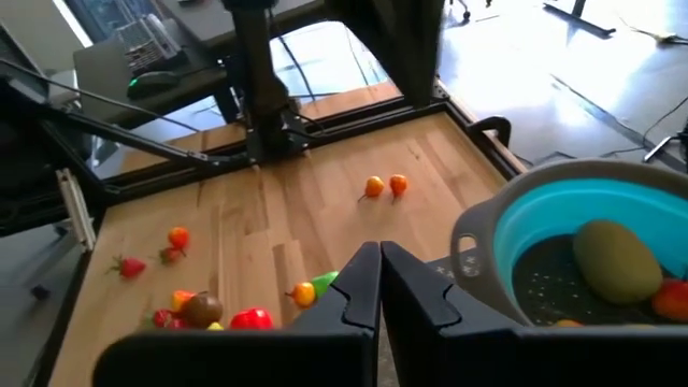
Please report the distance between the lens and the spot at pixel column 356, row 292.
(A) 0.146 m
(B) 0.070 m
B
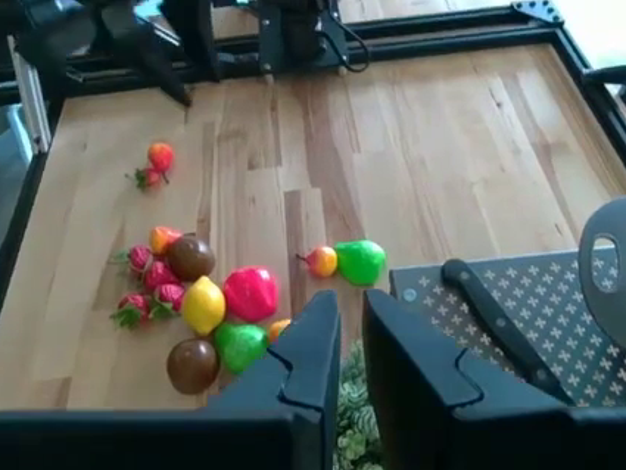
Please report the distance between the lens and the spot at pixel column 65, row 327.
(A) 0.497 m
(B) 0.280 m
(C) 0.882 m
A
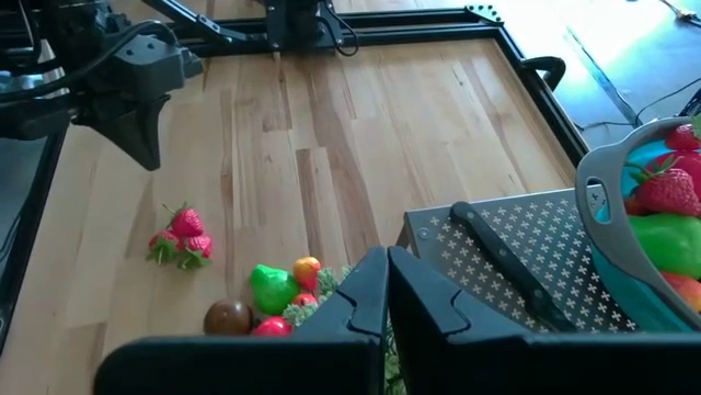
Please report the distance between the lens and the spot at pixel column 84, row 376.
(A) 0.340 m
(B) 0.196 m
A
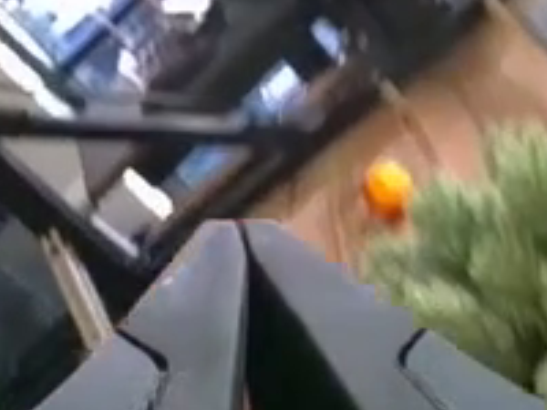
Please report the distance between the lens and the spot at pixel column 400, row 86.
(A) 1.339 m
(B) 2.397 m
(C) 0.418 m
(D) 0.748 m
D
